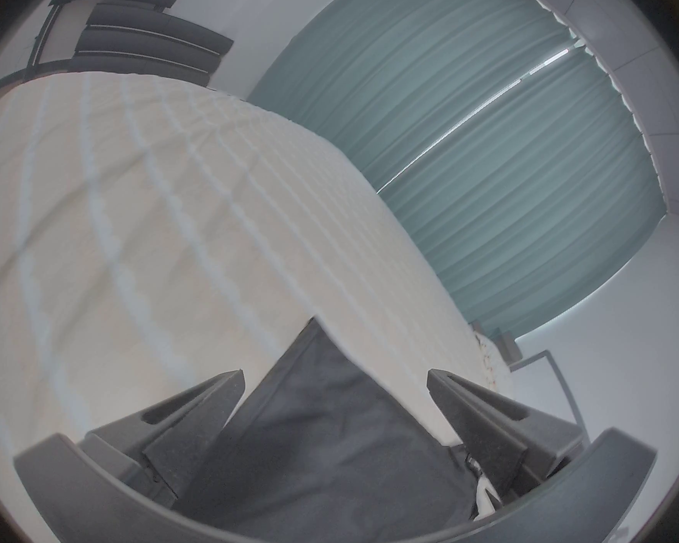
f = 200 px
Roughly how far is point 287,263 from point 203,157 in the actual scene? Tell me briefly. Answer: Estimated: 20.7 cm.
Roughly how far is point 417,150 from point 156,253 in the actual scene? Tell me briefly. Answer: Estimated: 155.8 cm.
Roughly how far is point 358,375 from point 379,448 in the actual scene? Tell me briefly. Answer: Estimated: 9.3 cm.
